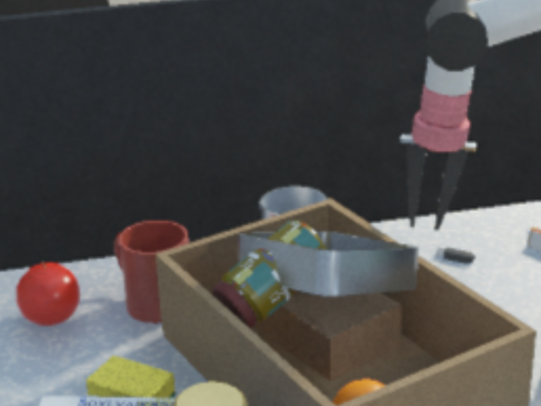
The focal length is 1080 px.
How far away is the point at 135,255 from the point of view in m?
1.359

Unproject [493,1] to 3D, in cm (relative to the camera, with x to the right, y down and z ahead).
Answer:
(25.8, -23.4, 126.7)

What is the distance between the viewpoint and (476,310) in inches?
47.71

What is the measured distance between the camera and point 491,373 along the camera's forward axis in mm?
1136

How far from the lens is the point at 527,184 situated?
6.323 feet

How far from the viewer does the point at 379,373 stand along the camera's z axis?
4.216ft

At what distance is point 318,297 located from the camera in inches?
52.15

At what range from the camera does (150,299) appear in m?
1.384

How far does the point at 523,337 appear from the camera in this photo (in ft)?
3.744

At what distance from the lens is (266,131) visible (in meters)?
1.775
